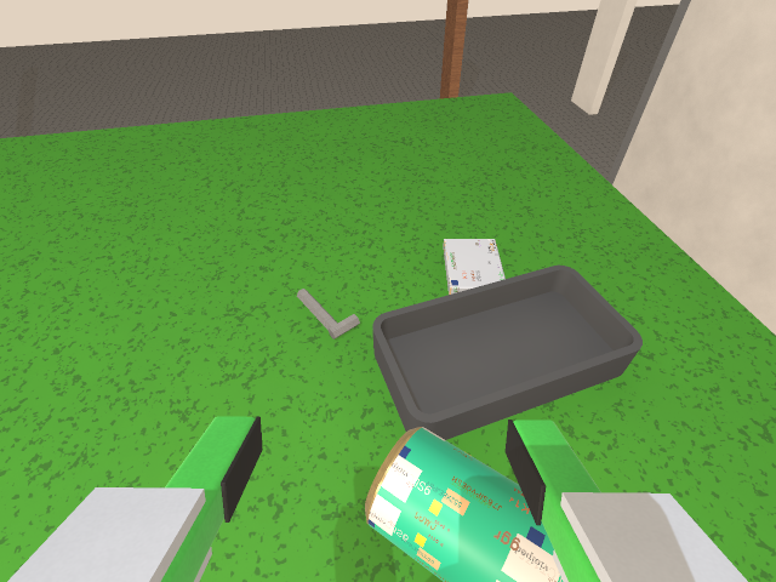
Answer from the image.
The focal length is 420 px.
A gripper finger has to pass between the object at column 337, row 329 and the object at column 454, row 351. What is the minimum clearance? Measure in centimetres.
2.1 cm

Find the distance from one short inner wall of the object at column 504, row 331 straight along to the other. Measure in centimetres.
15.1 cm

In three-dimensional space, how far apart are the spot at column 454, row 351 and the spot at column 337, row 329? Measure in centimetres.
8.4 cm

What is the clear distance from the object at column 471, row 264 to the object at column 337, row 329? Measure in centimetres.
7.6 cm

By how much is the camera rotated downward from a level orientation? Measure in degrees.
46 degrees

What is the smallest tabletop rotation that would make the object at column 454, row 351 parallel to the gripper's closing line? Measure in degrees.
20 degrees

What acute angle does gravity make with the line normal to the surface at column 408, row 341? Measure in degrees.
1 degree

